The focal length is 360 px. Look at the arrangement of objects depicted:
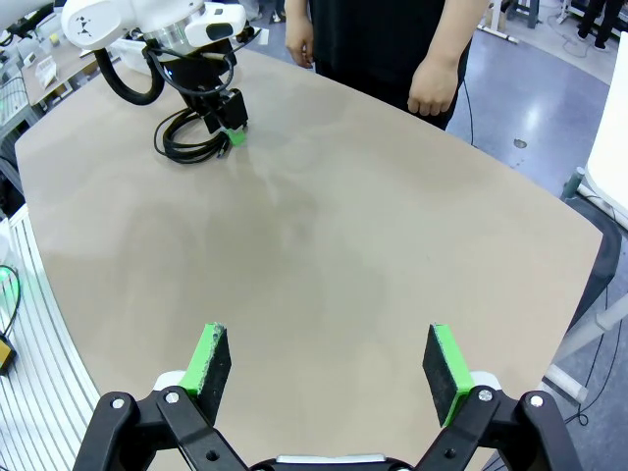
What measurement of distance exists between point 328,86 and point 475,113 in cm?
159.6

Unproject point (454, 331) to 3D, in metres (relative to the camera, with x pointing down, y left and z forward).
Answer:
(0.092, -0.148, 0.347)

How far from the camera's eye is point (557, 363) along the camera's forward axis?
108.3cm

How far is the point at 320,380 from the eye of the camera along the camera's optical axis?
1.109ft

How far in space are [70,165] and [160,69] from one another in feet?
1.232

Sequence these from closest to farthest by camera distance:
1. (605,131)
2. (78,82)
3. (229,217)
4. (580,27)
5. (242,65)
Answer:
(229,217) → (605,131) → (242,65) → (78,82) → (580,27)

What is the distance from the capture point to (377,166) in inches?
18.99

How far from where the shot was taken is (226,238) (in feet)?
1.456

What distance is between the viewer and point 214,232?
452 mm

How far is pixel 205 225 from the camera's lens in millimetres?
461

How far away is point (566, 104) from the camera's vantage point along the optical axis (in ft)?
5.954

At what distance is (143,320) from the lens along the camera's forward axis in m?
0.394

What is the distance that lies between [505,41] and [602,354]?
2490mm

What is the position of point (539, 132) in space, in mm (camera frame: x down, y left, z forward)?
(-646, -1300, 1701)

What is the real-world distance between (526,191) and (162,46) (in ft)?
1.694

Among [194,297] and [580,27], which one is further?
[580,27]

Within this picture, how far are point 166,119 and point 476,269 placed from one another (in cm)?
58.1

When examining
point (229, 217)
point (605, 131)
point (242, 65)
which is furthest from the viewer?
point (242, 65)

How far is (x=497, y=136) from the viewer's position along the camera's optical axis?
171.0 centimetres

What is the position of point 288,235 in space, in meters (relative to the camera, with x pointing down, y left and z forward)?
(-0.012, 0.032, 0.436)

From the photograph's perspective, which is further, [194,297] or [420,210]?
[420,210]

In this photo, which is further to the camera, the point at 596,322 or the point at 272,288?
the point at 596,322

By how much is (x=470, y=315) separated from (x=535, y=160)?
1684 mm
